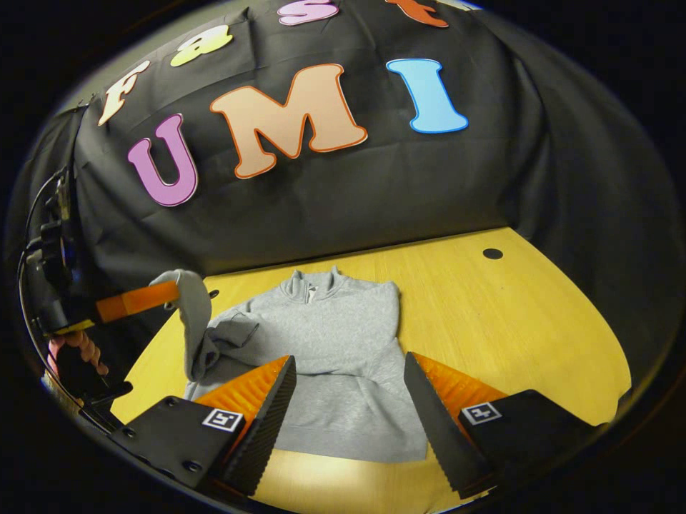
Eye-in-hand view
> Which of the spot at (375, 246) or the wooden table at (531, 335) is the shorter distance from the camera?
the wooden table at (531, 335)
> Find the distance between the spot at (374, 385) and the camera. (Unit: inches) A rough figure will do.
around 11 in
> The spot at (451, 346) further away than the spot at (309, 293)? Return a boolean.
false
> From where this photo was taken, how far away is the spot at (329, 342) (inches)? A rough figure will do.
around 15 in
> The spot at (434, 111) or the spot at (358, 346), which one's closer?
the spot at (358, 346)
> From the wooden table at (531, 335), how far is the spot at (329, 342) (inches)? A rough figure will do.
around 14 in
